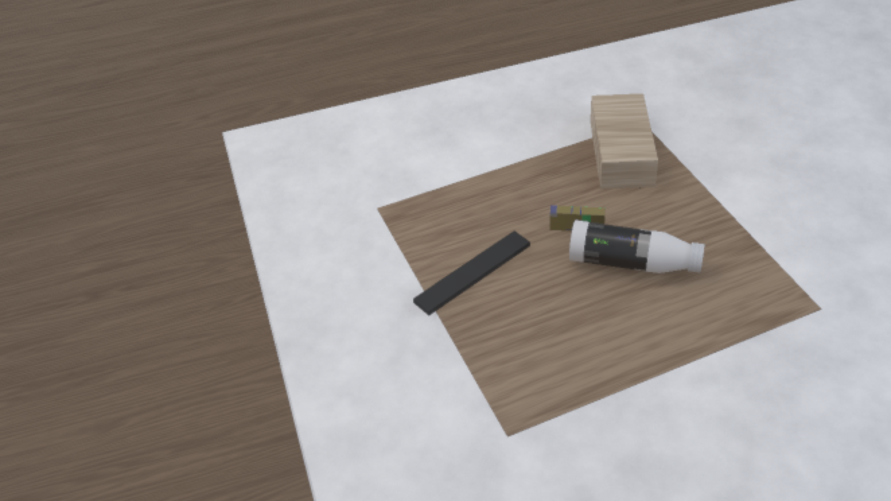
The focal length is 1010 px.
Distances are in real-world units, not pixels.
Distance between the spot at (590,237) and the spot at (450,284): 6.1 inches
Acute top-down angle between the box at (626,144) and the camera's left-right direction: 89°
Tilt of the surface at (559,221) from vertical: 0°
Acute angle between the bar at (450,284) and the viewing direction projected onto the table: 53°
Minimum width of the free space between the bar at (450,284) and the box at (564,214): 1.3 inches
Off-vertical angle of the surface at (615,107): 90°
